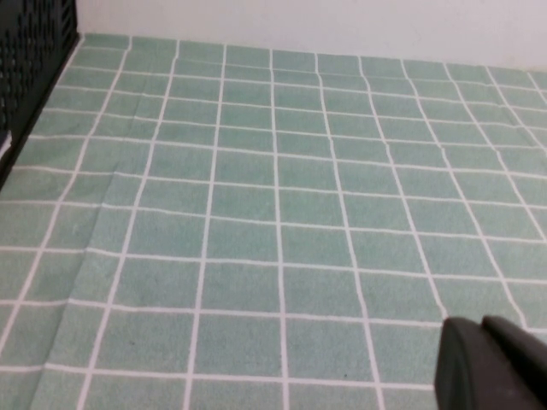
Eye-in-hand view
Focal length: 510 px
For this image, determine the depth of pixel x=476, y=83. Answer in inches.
21 in.
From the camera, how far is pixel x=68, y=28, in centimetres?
48 cm.
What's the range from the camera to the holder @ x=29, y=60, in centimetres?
38 cm.
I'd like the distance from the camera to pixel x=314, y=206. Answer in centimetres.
37 cm.
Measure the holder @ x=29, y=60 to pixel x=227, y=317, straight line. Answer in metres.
0.25 m.
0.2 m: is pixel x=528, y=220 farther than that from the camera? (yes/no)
Yes.
